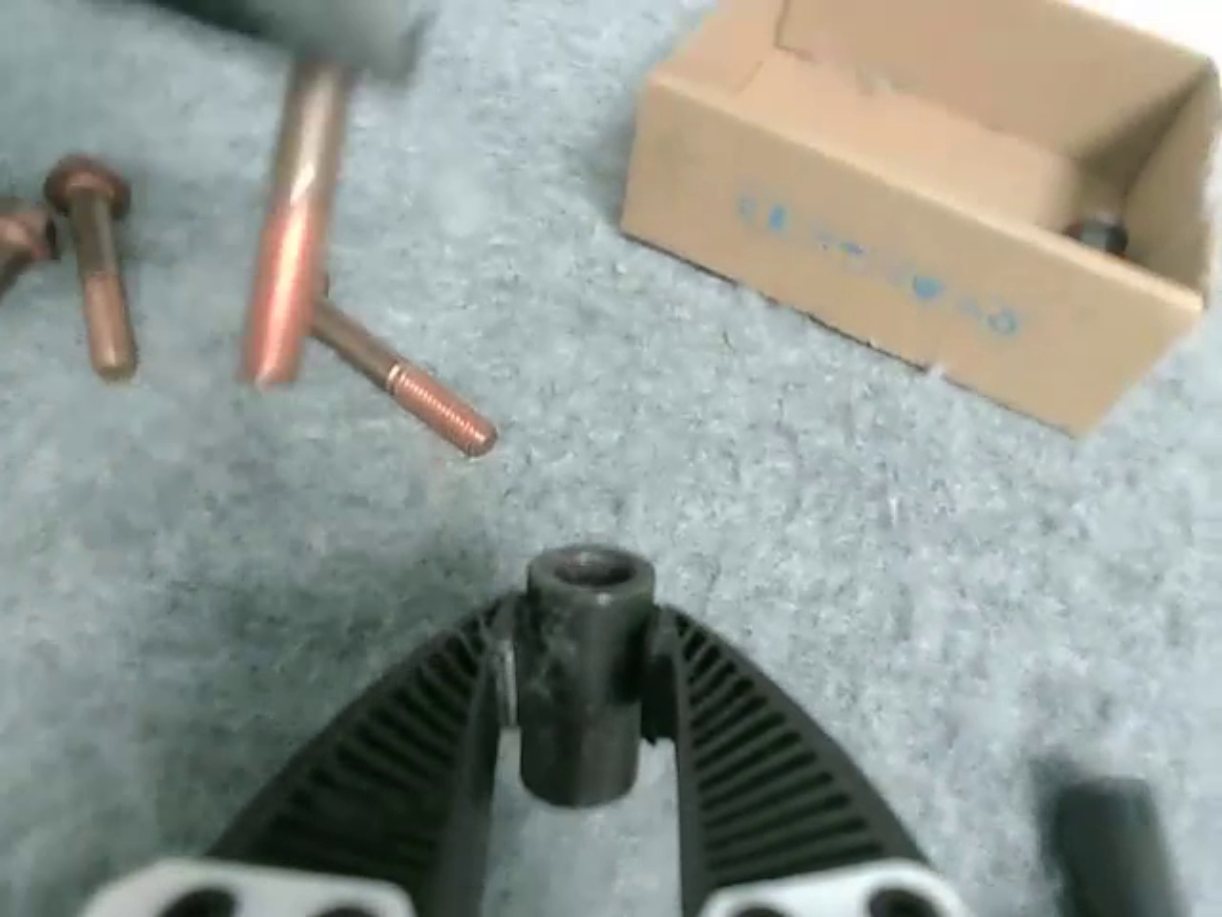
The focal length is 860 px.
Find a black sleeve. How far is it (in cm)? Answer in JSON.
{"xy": [581, 660], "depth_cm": 11.4}
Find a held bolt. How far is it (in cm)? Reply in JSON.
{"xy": [291, 226], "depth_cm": 12.6}
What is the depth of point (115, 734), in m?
0.161
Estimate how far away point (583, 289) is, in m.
0.255
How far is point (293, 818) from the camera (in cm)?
7.9
